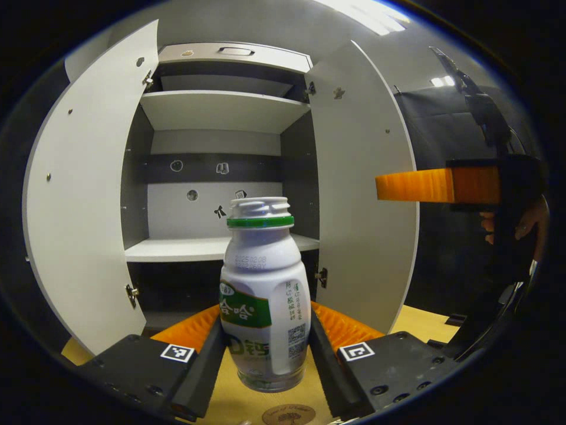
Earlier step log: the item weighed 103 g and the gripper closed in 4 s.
Input: How far is the open cabinet @ column 219, row 112 from where the picture was taken?
Output: Maybe 48.9 cm.
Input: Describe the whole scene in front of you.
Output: Through a round fisheye view, your gripper's black and orange jaws are around a white bottle with no cap on it. Behind it stands a white and dark grey cabinet with both doors swung open and shelves inside. Bright ceiling lights are visible at the top, and the area to the right is mostly dark.
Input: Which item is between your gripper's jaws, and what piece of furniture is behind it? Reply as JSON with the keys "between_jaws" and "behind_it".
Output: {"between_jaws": "bottle", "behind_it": "cabinet"}
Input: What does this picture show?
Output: A white plastic bottle with a green label is held between the gripper's jaws in front of a cabinet with its doors open.
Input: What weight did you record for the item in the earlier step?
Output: The recorded weight was 103 g.
